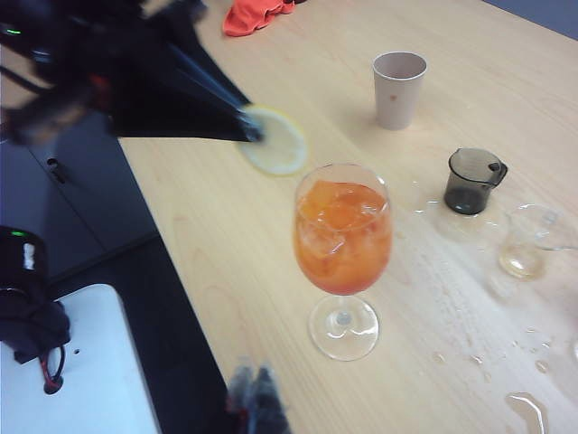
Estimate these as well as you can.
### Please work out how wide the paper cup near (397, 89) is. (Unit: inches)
2 inches

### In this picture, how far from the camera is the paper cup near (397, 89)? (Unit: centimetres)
57 centimetres

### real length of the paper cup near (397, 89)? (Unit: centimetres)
11 centimetres

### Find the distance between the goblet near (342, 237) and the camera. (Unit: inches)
11 inches

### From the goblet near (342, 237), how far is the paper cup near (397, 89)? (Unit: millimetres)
363 millimetres

